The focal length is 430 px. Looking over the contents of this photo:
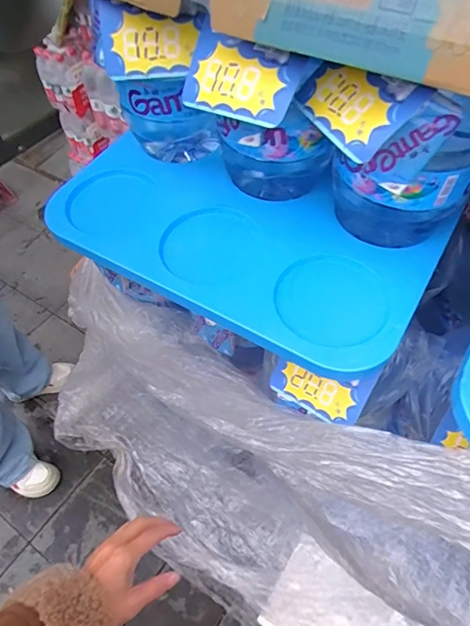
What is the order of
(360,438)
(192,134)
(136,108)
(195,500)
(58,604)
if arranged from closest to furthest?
(58,604) < (360,438) < (136,108) < (192,134) < (195,500)

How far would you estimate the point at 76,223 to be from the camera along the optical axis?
704 mm

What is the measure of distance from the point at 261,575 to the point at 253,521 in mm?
127

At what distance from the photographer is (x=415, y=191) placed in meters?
0.518

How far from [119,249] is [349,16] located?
50.9 cm

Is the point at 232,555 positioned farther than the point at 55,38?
No

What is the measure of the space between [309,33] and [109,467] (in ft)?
3.933

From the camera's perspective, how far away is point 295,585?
1097 millimetres

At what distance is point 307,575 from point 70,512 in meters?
0.667

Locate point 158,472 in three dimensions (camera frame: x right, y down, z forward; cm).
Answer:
(-22.9, 47.5, 127.6)

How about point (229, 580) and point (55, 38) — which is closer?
point (229, 580)

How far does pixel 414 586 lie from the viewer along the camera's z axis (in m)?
0.645

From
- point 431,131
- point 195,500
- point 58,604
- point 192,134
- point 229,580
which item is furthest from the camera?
point 195,500

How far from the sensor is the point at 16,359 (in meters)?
1.257

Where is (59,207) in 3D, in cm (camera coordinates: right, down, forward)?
(-28.4, -17.0, 69.4)

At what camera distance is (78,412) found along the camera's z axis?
4.288ft

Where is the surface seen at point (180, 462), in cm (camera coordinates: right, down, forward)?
(-16.5, 45.2, 129.4)

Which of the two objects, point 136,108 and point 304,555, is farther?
point 304,555

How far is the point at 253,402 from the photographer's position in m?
0.719

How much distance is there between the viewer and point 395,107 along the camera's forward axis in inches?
17.06

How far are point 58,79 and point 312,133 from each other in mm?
1289

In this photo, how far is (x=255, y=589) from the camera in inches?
42.71

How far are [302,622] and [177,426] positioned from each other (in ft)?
1.845
